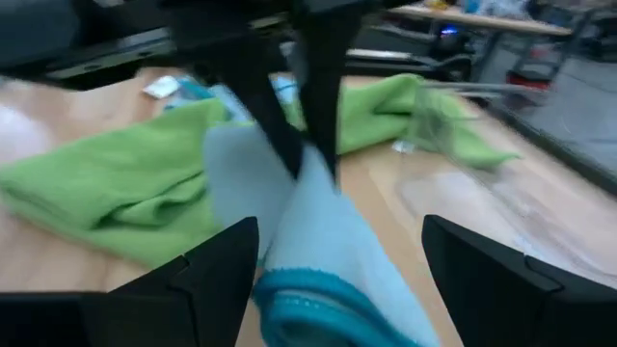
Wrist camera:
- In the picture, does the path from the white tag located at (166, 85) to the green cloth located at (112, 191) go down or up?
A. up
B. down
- B. down
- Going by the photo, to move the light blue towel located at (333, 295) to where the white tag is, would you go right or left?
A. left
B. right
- A. left
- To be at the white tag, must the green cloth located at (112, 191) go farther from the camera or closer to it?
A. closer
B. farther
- B. farther
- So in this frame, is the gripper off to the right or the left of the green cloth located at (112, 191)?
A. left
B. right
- B. right
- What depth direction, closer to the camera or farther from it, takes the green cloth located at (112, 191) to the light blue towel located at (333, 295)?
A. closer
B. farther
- A. closer
